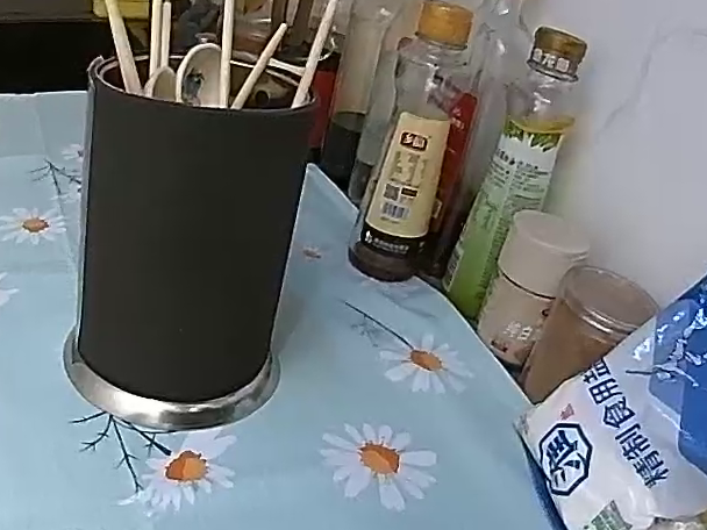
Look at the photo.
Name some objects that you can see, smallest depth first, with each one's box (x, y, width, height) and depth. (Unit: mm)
1. black utensil holder: [66, 59, 250, 370], 302 mm
2. spice jar: [522, 264, 135, 139], 371 mm
3. spice jar: [477, 209, 111, 168], 403 mm
4. glass sauce bottle: [444, 26, 142, 295], 418 mm
5. glass sauce bottle: [349, 1, 124, 280], 452 mm

